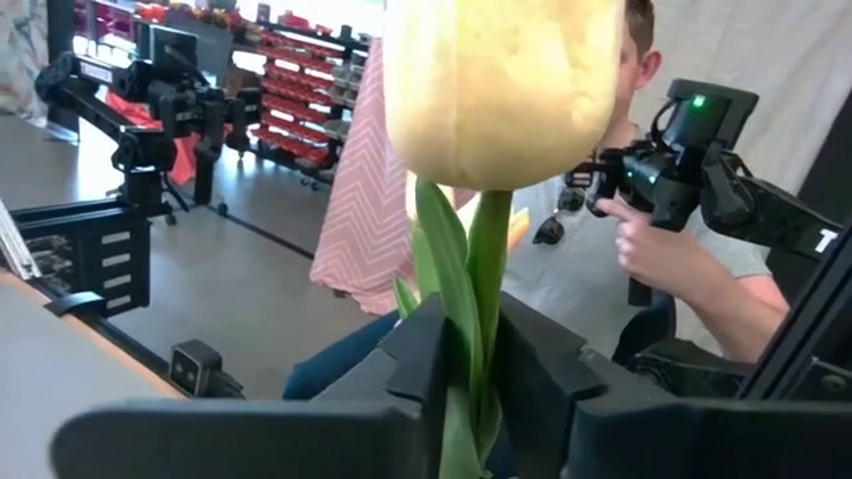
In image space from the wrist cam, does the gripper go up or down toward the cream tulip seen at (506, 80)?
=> Up
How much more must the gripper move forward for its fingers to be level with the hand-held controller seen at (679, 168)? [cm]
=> 33 cm
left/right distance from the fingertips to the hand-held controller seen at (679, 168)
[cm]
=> Right by 23 cm
